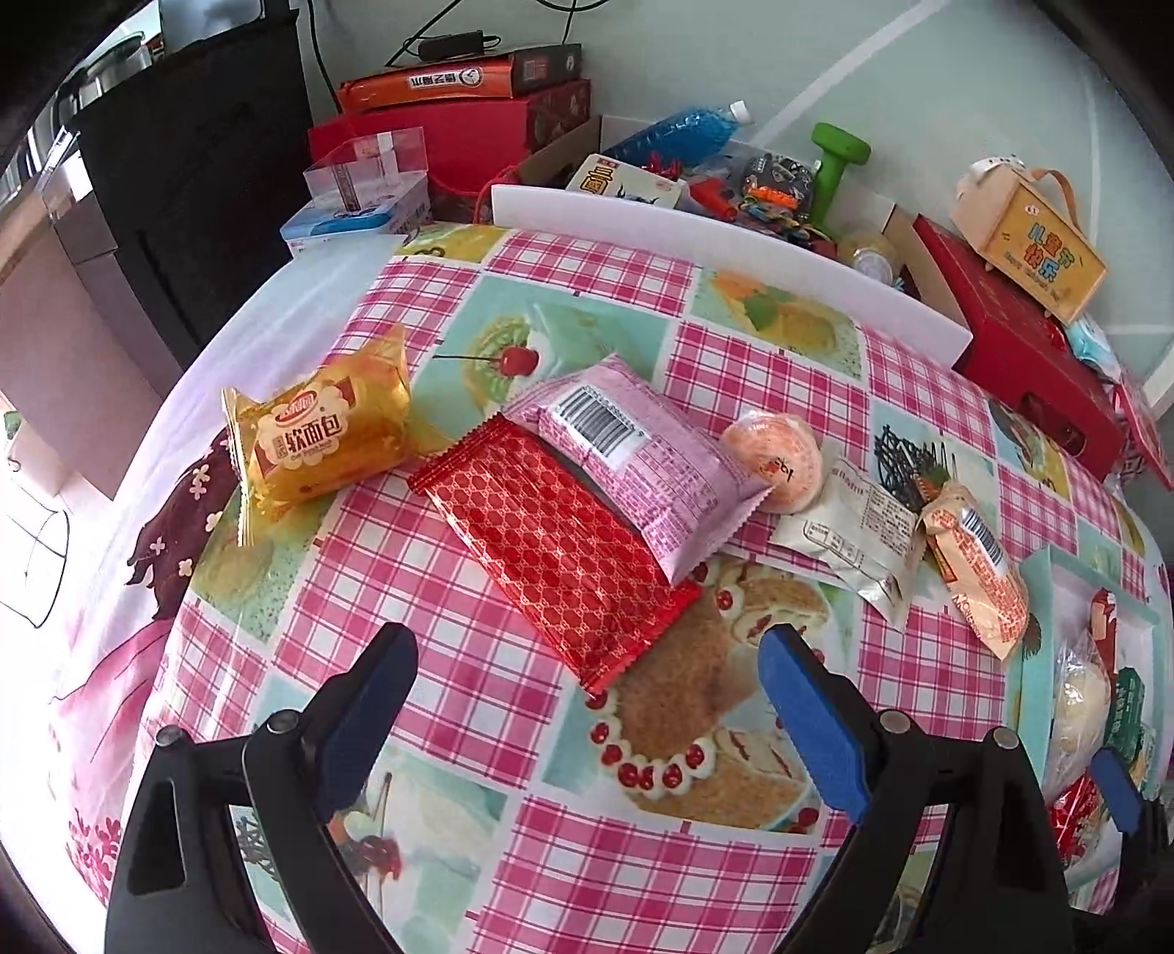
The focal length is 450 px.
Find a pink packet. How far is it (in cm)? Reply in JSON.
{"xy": [639, 469], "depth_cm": 17.0}
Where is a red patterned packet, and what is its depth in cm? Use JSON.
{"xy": [558, 544], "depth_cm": 17.7}
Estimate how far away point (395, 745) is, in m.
0.146
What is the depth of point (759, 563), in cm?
18.9
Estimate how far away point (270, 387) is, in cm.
22.0
